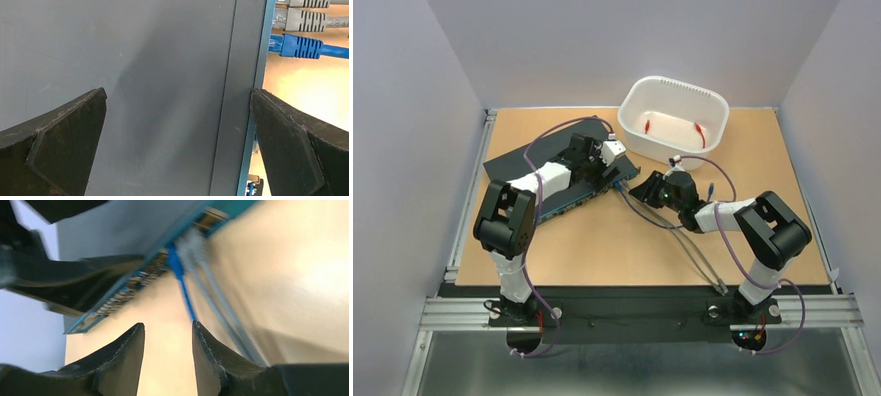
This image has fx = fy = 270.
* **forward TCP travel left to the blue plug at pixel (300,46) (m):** 0.021
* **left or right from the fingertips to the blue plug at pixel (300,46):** right
